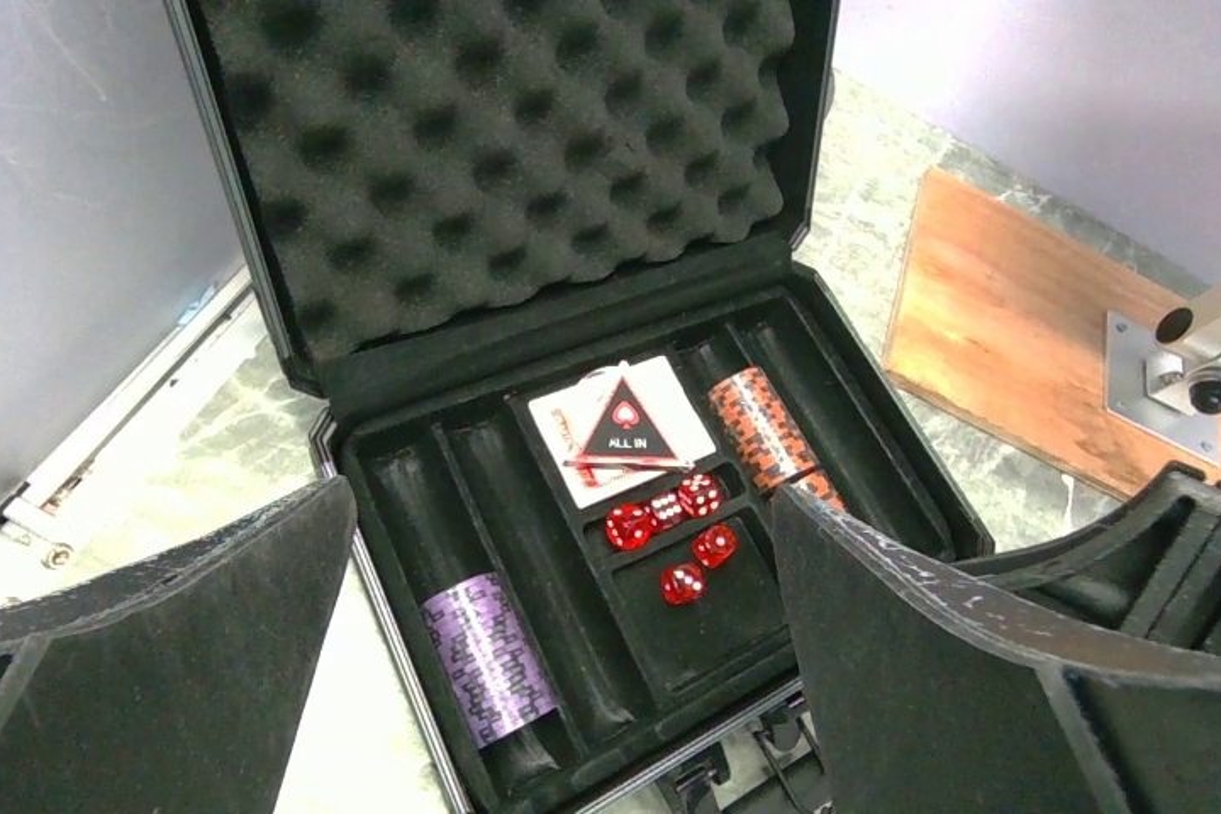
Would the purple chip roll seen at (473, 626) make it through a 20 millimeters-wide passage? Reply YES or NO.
NO
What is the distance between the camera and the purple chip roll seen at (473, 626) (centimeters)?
It's 32.5 centimeters away.
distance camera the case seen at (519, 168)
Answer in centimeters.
Estimated at 36.0 centimeters.
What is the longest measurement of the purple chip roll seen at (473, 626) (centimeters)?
Probably 6.6 centimeters.
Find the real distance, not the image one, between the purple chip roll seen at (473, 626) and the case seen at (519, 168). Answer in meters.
Roughly 0.219 meters in a straight line.
